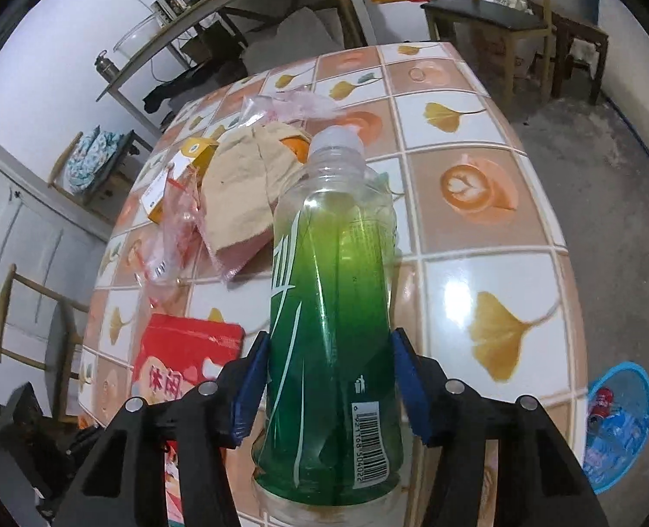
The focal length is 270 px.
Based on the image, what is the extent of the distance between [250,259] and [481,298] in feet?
0.565

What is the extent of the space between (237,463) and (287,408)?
0.115m

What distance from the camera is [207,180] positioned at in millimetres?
215

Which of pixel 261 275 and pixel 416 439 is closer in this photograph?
pixel 416 439

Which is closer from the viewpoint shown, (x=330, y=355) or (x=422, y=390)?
(x=422, y=390)

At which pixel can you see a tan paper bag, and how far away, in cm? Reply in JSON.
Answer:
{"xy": [246, 185], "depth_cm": 19.1}

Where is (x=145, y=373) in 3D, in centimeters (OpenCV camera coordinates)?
(-16.9, 10.1, 19.3)

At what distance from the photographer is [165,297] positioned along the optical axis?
9.33 inches

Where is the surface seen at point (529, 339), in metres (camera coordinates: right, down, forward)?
(0.116, 0.042, 0.113)

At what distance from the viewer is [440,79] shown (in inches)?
8.93

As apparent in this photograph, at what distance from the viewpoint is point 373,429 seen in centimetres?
8.6

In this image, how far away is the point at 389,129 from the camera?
21.6 centimetres

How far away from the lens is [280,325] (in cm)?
10.6

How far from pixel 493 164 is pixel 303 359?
19.1 cm

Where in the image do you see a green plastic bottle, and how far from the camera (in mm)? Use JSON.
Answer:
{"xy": [332, 315], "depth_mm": 103}

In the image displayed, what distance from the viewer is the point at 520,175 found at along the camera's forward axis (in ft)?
0.508

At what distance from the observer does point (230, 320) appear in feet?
0.639

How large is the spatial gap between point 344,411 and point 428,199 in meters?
0.148

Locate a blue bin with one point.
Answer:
(618,423)

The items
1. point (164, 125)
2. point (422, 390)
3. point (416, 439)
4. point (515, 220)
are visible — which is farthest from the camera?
point (164, 125)

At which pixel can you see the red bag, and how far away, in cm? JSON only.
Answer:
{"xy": [181, 358], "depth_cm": 18.5}
